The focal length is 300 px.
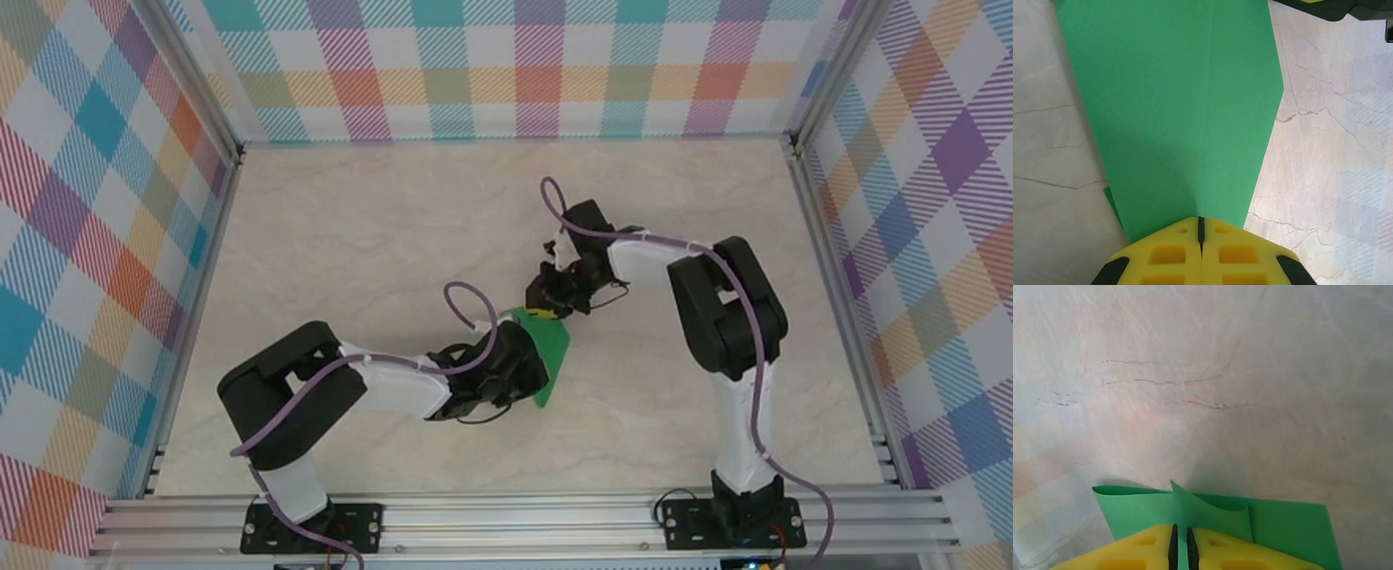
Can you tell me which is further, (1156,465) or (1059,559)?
(1059,559)

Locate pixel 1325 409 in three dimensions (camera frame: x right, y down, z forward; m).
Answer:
(0.021, -0.003, 0.055)

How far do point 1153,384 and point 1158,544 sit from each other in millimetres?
40

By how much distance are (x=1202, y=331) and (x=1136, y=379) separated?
2.7cm

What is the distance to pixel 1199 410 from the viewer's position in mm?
73

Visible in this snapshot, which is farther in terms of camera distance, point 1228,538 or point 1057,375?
point 1057,375

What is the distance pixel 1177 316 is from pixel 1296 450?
0.125ft

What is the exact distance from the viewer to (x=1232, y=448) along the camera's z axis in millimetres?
71

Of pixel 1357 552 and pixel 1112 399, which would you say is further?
pixel 1112 399

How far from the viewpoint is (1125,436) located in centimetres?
9.7

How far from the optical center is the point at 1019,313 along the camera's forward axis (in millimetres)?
111

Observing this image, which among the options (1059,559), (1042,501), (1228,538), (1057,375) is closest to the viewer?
(1228,538)

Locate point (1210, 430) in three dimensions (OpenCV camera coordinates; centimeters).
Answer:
(0.2, 0.1, 7.3)

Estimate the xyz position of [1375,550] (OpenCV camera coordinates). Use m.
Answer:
(0.032, 0.023, 0.059)

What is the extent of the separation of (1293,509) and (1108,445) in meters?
0.07

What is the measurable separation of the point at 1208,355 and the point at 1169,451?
32 mm

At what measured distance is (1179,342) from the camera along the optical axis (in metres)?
0.07

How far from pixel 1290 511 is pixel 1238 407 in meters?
0.03

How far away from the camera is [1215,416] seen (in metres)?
0.07

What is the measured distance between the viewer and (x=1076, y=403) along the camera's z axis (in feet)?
0.36

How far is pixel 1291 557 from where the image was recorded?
70mm

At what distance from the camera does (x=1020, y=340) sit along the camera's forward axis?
11.9 centimetres

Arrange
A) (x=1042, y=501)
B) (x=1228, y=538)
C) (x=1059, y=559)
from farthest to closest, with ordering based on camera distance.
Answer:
(x=1059, y=559) > (x=1042, y=501) > (x=1228, y=538)
